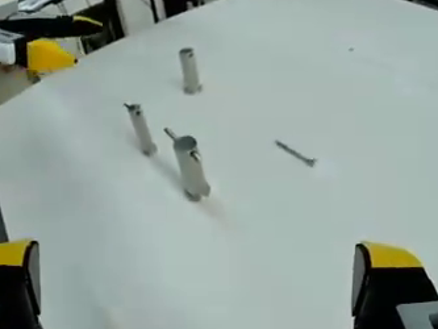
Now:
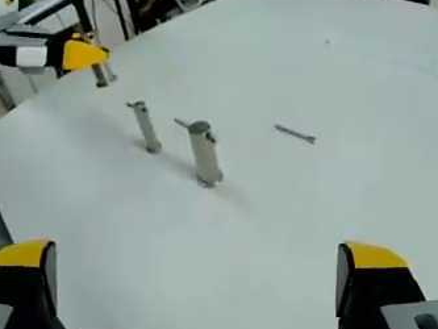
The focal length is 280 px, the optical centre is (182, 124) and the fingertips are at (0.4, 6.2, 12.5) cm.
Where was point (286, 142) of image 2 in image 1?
[285, 161]
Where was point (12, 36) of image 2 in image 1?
[0, 28]
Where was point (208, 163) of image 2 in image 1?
[194, 178]
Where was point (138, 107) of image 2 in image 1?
[134, 110]
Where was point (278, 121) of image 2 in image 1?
[280, 138]
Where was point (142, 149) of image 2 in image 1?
[138, 150]
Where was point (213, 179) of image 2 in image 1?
[200, 193]
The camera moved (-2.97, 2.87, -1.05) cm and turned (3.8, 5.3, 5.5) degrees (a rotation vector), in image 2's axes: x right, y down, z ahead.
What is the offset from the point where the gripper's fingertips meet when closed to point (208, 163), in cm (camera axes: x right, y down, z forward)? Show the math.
Match in image 1: (194, 178)
Lens distortion: small
Corrected for the turn = (194, 178) rotated by (-3.8, -5.3, -5.5) degrees = (174, 197)
Shift in x = 174 − 208 = -34 px
Pixels from centre = 174 − 182 = -8 px
Depth = (focal length × move right − pixels from centre × move ahead) ÷ shift = (280 × (-2.97) − (-8) × (-1.05)) ÷ (-34) = (-831.6 − 8.4) ÷ (-34) = -840 ÷ (-34) = 24.7 cm
Right of the camera = (x − centre x) × depth ÷ focal length = (208 − 182) × 24.7 ÷ 280 = 2.3 cm
Down from the camera = (y − centre y) × depth ÷ focal length = (163 − 124) × 24.7 ÷ 280 = 3.4 cm
Offset = (right, down, depth) − fingertips = (2.3, 3.4, 24.7) − (0.4, 6.2, 12.5) = (1.9, -2.8, 12.2) cm
Is that point where the fingertips would close? no
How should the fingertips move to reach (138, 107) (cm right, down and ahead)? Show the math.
Match in image 1: (134, 110)
Lens distortion: small
Corrected for the turn = (134, 110) rotated by (-3.8, -5.3, -5.5) degrees = (107, 134)
Shift in x = 107 − 138 = -31 px
Pixels from centre = 107 − 182 = -75 px
Depth = (focal length × move right − pixels from centre × move ahead) ÷ shift = (280 × (-2.97) − (-75) × (-1.05)) ÷ (-31) = (-831.6 − 78.75) ÷ (-31) = -910.35 ÷ (-31) = 29.4 cm
Right of the camera = (x − centre x) × depth ÷ focal length = (138 − 182) × 29.4 ÷ 280 = -4.6 cm
Down from the camera = (y − centre y) × depth ÷ focal length = (107 − 124) × 29.4 ÷ 280 = -1.8 cm
Offset = (right, down, depth) − fingertips = (-4.6, -1.8, 29.4) − (0.4, 6.2, 12.5) = (-5.0, -8.0, 16.9) cm
Is that point where the fingertips would close? no
